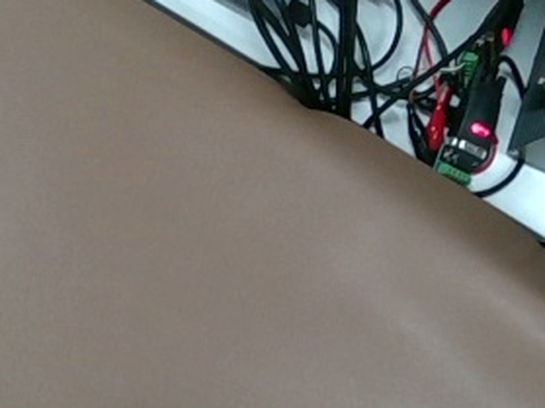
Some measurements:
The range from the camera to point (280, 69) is 0.551 meters.
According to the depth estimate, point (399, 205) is 0.555 meters from the camera.
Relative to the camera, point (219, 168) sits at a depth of 0.524 meters.
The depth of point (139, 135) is 0.512 meters.
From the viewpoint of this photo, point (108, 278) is 0.491 meters away.
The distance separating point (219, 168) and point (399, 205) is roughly 0.134 meters.
